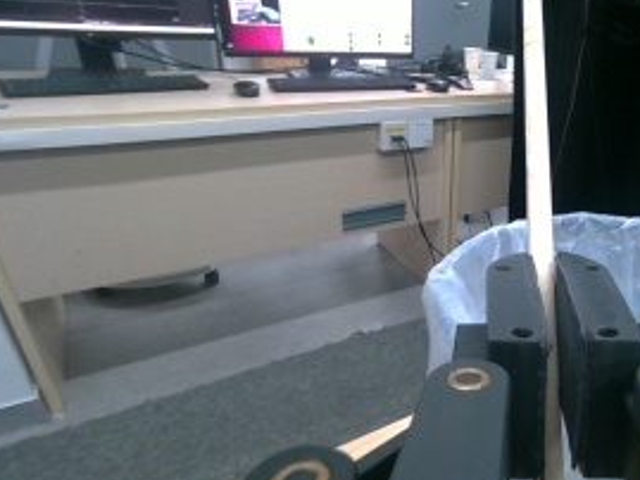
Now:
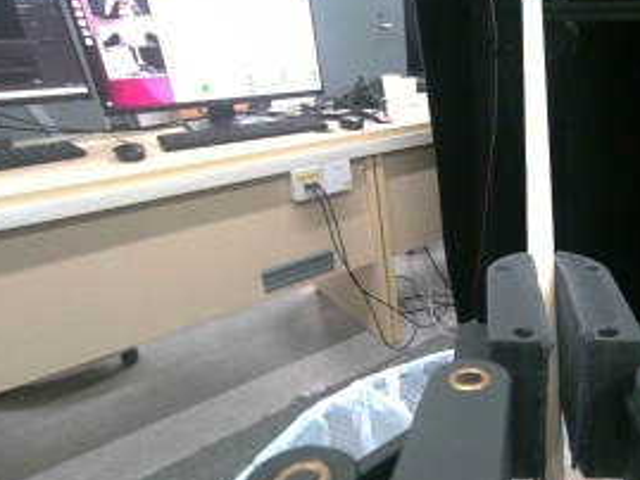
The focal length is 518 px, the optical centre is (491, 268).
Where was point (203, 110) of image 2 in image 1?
[305, 61]
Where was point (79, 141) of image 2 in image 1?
[202, 76]
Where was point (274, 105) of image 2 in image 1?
[366, 64]
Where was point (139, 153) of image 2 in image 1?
[254, 90]
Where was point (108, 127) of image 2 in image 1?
[222, 67]
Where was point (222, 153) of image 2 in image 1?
[323, 99]
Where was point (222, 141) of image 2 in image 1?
[323, 89]
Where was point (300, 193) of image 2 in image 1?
[387, 144]
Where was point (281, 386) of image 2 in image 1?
[343, 320]
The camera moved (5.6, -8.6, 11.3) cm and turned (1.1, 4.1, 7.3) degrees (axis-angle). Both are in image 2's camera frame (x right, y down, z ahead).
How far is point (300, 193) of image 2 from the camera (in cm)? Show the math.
Match in image 1: (387, 144)
Lens distortion: small
With the camera's turn undone = (387, 144) rotated by (-1.1, -4.1, -7.3) degrees = (334, 169)
Parallax in x = 334 - 300 = 34 px
Pixels from centre = 334 - 491 = -157 px
Depth = (focal length · move right - pixels from centre · move ahead) / parallax = (518 · 5.6 - (-157) · 11.3) / 34 = (2900.8 - (-1774.1)) / 34 = 4674.9 / 34 = 137.5 cm
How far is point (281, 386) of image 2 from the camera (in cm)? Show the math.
Match in image 1: (343, 320)
Lens distortion: small
With the camera's turn undone = (343, 320) rotated by (-1.1, -4.1, -7.3) degrees = (310, 353)
Parallax in y = 353 - 386 = -33 px
Pixels from centre = 353 - 268 = 85 px
Depth = (focal length · move down - pixels from centre · move ahead) / parallax = (518 · (-8.6) - 85 · 11.3) / (-33) = (-4454.8 - 960.5) / (-33) = -5415.3 / (-33) = 164.1 cm
